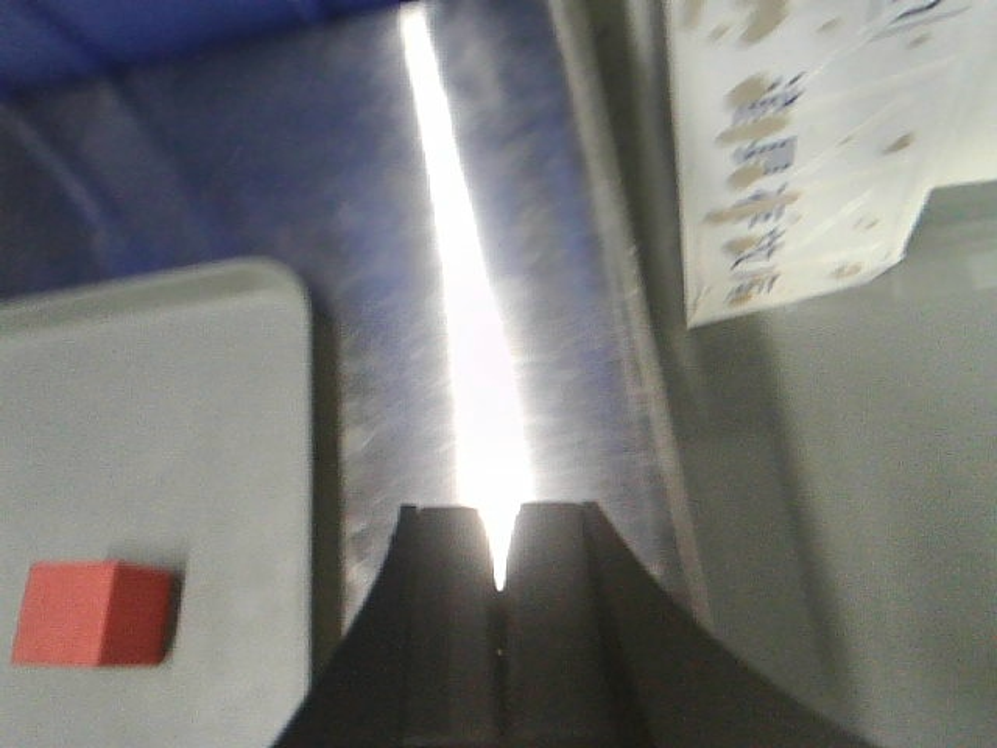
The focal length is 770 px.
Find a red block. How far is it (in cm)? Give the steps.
Location: (91, 614)
Endpoints: (91, 563), (91, 666)
Span in the image = 666 − 563 = 103 px
Real span ≈ 3.5 cm
Distance = focal length × real span ÷ span in the image = 770 × 3.5 ÷ 103 = 26.2 cm
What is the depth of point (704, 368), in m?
1.11
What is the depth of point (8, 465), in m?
0.35
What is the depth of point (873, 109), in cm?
80.3
